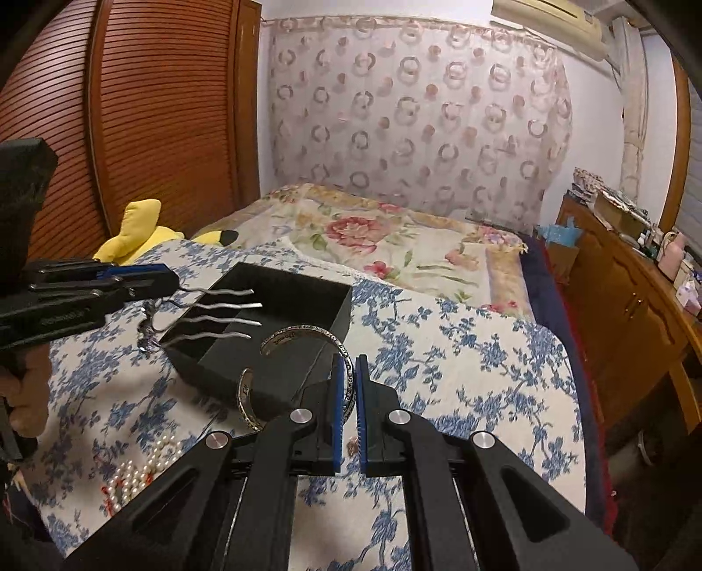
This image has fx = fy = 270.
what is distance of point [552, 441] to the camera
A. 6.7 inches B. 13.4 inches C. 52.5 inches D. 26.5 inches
A
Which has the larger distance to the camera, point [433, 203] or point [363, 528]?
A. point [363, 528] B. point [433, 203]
B
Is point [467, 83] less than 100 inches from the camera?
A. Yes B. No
A
